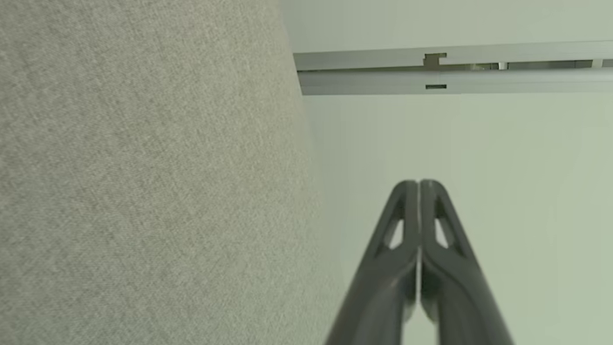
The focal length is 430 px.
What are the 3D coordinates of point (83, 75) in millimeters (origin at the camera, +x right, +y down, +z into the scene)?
(-83, -37, 181)

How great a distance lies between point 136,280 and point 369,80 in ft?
1.844

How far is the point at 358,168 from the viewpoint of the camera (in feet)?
2.619

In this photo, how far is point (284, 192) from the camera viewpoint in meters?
0.352

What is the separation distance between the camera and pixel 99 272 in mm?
189

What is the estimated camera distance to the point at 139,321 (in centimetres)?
20.6

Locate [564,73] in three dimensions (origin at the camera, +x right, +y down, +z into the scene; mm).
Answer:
(408, -161, 606)

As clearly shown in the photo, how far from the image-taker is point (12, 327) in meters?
0.159

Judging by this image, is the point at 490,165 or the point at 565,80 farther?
the point at 490,165

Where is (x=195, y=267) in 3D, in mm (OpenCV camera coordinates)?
(-57, 50, 243)

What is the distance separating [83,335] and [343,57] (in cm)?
57.9

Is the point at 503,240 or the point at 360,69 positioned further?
the point at 503,240

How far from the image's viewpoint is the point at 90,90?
184 mm

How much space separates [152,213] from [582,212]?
789 millimetres

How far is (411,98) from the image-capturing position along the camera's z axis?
69.5cm

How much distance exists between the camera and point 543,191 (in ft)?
2.369

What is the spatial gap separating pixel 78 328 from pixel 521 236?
2.631 ft

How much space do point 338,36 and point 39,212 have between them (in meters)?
0.569

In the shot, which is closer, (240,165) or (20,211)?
(20,211)

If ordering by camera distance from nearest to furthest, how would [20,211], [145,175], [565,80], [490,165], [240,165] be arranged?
[20,211] → [145,175] → [240,165] → [565,80] → [490,165]

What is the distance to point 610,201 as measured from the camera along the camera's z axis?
27.50 inches

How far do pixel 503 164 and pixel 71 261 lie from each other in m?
0.695

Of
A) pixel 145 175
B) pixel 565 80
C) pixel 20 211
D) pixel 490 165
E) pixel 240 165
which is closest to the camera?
pixel 20 211
